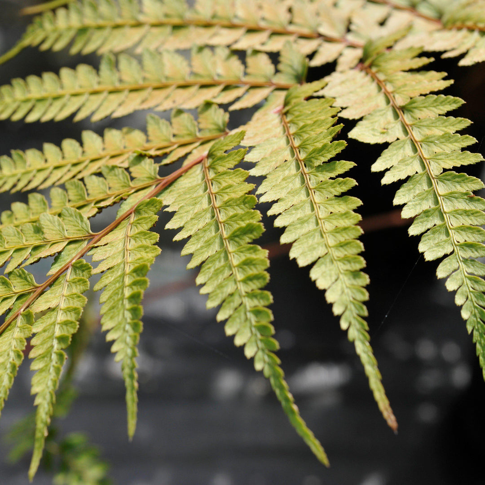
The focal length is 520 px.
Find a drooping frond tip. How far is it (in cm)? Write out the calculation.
Location: (316, 207)
Endpoints: (278, 96), (394, 428)
Apparent size = √((394 - 278)² + (428 - 96)²) = 352 px
Real size ≈ 9.5 cm
Depth = focal length · real size / apparent size = 520 · 9.5 / 352 = 14.0 cm
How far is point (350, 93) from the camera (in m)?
0.16
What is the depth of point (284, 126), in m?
0.15
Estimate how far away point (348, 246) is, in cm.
13.1
